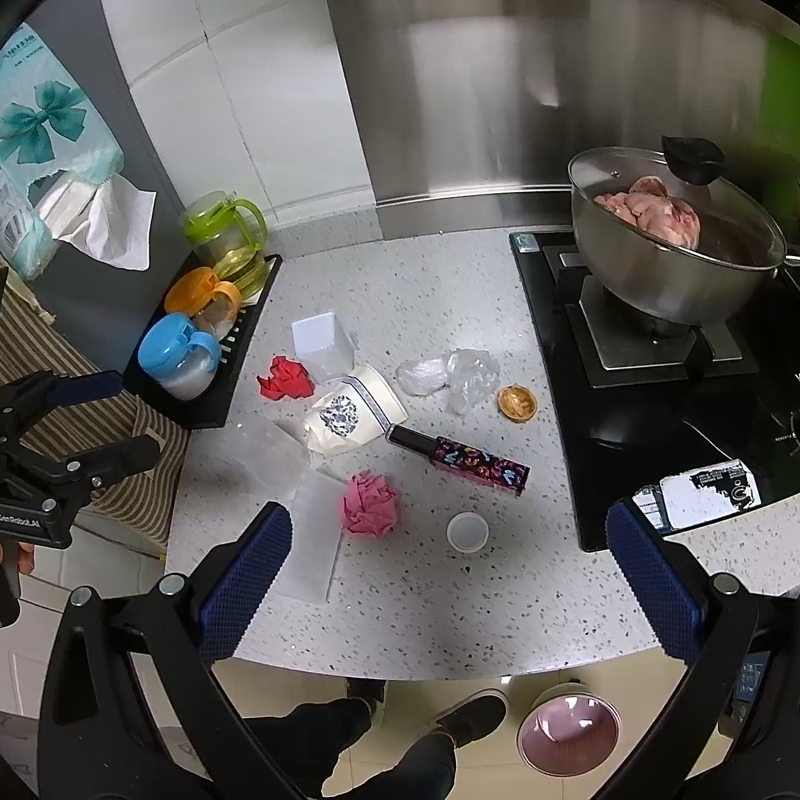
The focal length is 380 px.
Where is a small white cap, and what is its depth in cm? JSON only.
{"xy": [467, 533], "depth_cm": 28.9}
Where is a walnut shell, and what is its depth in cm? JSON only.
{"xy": [516, 404], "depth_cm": 34.4}
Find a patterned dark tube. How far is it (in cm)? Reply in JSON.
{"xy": [458, 459], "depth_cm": 30.4}
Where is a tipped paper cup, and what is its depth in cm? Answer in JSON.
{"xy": [354, 419], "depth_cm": 33.7}
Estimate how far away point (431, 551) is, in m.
0.287
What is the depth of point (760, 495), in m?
0.256
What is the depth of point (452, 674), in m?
0.231
